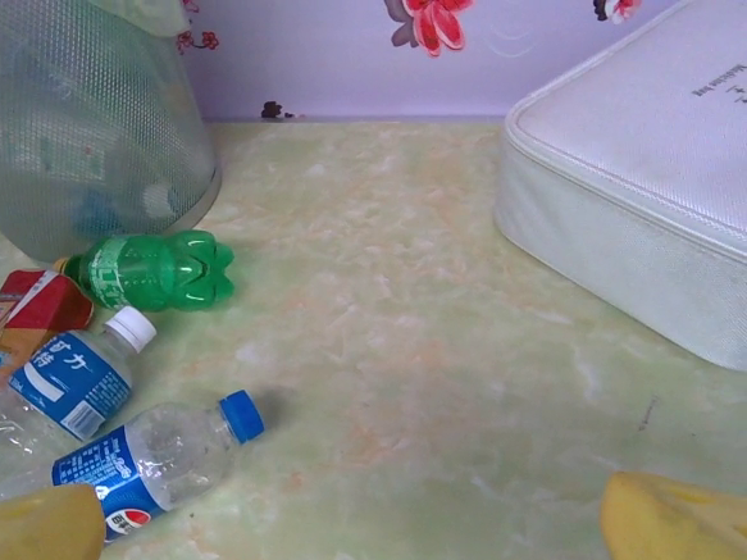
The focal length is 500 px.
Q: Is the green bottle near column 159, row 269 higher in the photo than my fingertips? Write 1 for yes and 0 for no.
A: 1.
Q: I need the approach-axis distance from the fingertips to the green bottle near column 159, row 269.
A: The green bottle near column 159, row 269: 275 mm.
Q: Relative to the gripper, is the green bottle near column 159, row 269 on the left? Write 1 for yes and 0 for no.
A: 1
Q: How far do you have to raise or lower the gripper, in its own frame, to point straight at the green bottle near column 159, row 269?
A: It's 55 mm down.
